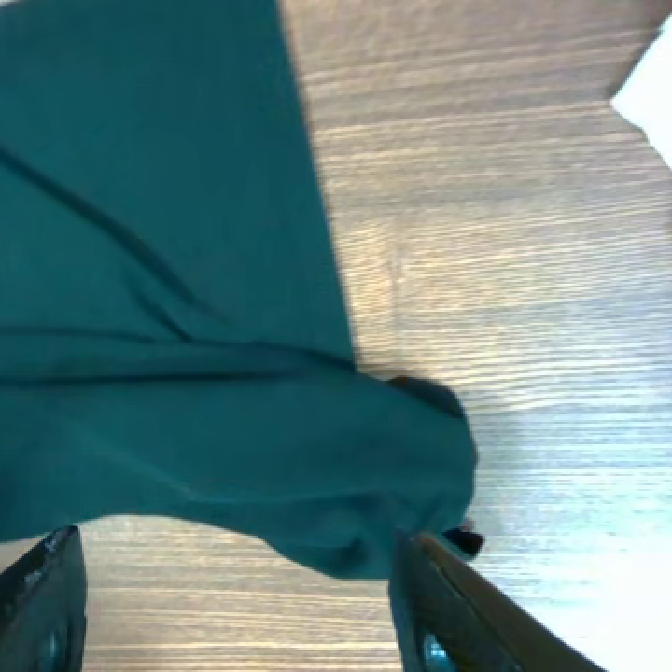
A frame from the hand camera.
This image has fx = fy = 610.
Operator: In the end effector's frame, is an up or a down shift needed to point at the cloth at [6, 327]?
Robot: Down.
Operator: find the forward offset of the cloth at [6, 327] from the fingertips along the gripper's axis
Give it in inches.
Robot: 9.0in.
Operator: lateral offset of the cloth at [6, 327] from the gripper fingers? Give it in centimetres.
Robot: Left 13.5cm.
